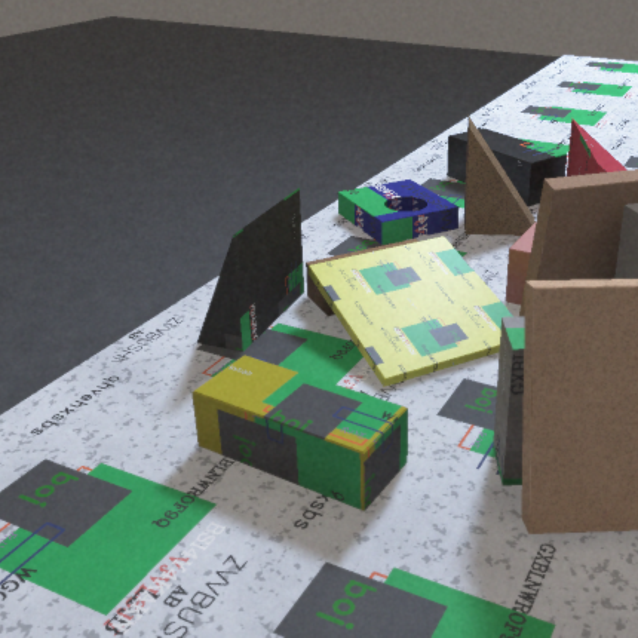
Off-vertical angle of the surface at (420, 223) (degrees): 1
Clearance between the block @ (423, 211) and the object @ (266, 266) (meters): 0.10
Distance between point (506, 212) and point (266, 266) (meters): 0.23
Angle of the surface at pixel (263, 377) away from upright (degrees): 90
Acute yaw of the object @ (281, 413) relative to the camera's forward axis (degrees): 55
